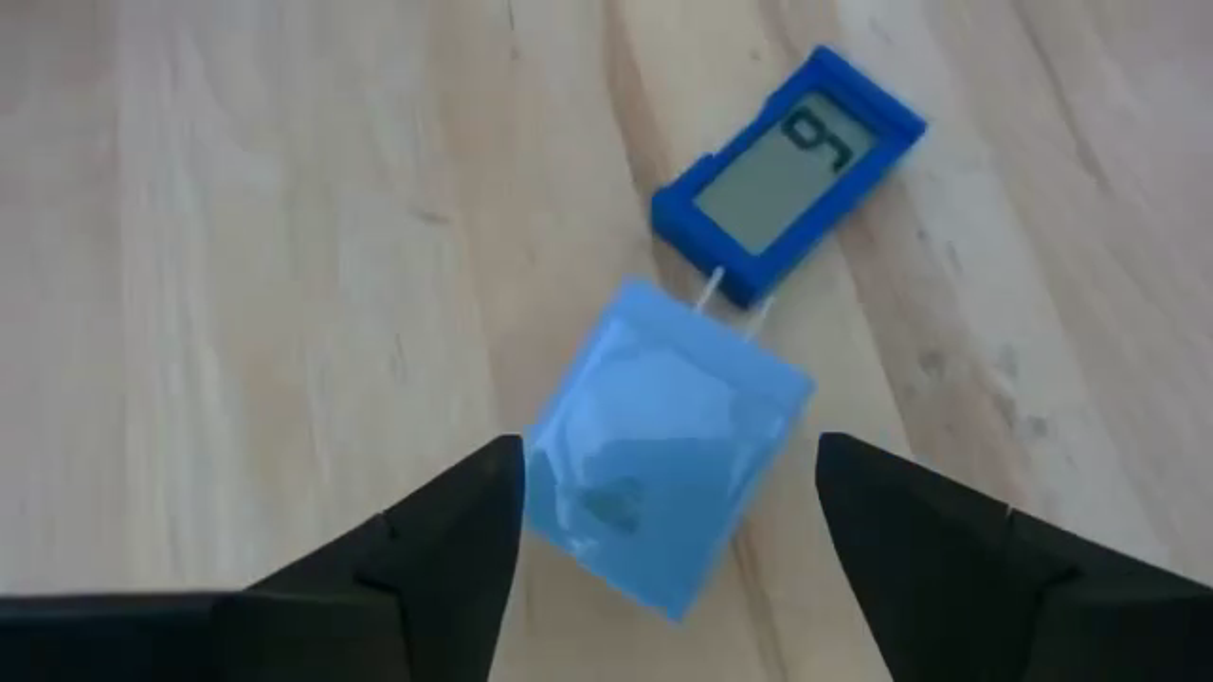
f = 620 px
What's the distance from my viewpoint to the pale grey-blue block? Use a full sentence.
The range from the camera to the pale grey-blue block is 11.9 centimetres.
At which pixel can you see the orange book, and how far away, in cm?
No orange book in view, so I can't say.
